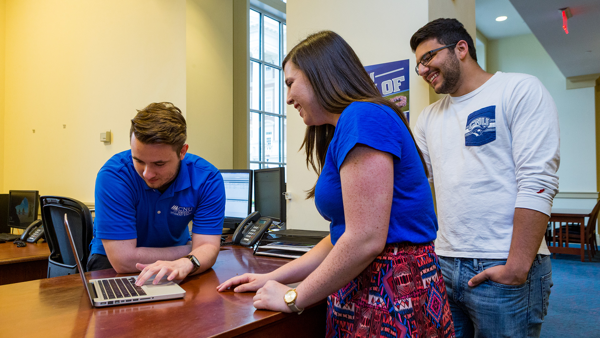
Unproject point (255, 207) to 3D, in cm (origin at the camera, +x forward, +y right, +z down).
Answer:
(300, -34, 30)

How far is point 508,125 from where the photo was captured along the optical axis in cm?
135

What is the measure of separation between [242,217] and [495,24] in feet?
27.9

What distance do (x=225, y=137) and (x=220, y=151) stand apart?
0.18 m

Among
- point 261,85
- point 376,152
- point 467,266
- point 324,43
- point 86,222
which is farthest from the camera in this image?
point 261,85

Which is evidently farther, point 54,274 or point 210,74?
point 210,74

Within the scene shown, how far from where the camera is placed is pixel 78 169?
15.2 ft

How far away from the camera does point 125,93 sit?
4.18 meters

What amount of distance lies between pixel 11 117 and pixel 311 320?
20.0ft

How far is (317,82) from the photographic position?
3.40 feet

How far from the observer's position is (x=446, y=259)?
57.0 inches

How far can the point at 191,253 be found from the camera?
145 centimetres

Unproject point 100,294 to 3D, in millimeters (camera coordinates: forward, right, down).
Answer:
(1072, -551, 346)

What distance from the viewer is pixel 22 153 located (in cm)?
534

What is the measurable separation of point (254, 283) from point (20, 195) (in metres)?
3.96

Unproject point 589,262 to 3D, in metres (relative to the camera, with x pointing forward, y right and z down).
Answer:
(5.92, 4.41, 1.41)

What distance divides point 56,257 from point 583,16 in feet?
20.5

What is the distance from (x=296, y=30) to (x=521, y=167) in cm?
166

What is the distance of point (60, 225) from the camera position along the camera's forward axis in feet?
8.00

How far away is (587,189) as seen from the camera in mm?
8078

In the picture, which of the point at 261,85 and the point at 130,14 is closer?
the point at 130,14

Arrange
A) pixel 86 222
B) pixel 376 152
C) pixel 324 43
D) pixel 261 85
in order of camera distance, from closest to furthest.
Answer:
pixel 376 152 < pixel 324 43 < pixel 86 222 < pixel 261 85

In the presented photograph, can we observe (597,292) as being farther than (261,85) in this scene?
No
